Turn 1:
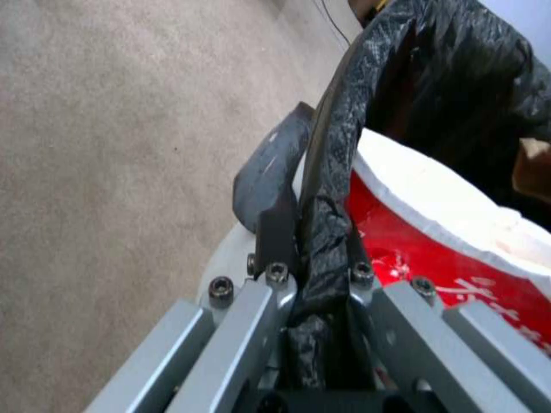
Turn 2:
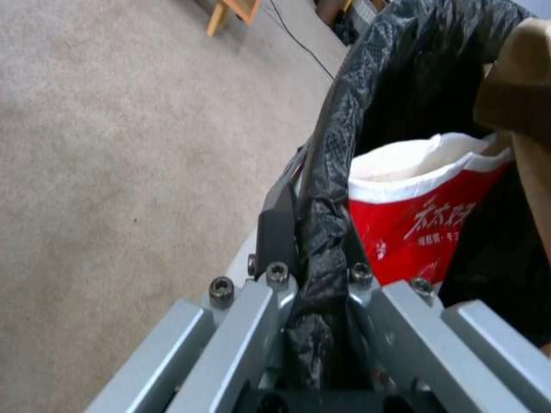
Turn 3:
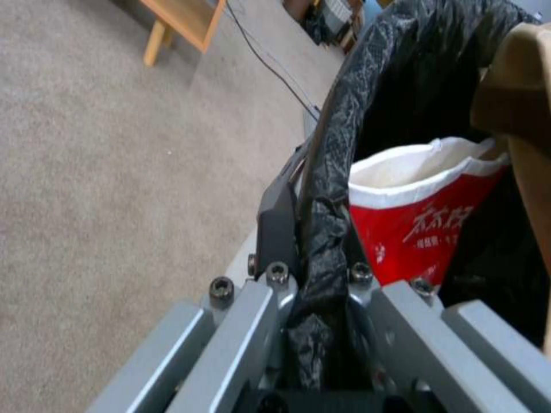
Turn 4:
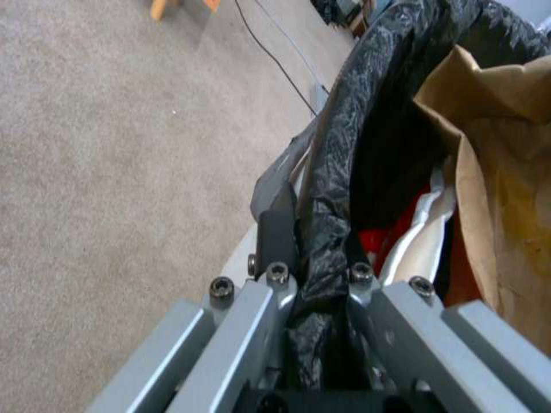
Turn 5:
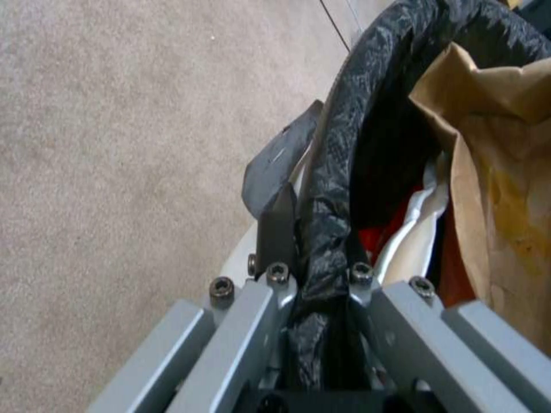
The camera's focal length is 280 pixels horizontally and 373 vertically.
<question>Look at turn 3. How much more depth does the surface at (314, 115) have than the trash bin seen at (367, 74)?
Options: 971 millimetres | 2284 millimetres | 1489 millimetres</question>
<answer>1489 millimetres</answer>
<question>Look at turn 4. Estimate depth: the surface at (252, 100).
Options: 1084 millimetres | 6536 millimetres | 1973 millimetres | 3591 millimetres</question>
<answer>1084 millimetres</answer>
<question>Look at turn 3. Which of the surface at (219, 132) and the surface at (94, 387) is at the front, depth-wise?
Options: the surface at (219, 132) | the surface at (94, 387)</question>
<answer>the surface at (94, 387)</answer>
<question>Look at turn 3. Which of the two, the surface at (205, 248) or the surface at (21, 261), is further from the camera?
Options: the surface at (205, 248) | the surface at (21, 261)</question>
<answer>the surface at (205, 248)</answer>
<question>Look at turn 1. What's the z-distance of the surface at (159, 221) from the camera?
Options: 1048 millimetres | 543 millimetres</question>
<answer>543 millimetres</answer>
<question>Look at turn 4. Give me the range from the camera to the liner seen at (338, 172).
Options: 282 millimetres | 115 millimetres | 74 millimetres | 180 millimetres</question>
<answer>115 millimetres</answer>
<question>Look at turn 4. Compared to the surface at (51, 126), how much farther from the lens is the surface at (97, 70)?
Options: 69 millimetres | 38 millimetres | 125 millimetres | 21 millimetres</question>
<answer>125 millimetres</answer>
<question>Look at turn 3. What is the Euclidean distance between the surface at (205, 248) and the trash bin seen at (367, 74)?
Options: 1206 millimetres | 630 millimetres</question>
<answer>630 millimetres</answer>
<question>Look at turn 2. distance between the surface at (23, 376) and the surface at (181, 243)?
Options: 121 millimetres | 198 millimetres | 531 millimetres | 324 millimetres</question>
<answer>324 millimetres</answer>
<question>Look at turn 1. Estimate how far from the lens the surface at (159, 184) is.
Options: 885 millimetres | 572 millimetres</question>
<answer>572 millimetres</answer>
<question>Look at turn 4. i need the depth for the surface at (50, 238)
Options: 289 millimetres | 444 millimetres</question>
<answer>444 millimetres</answer>
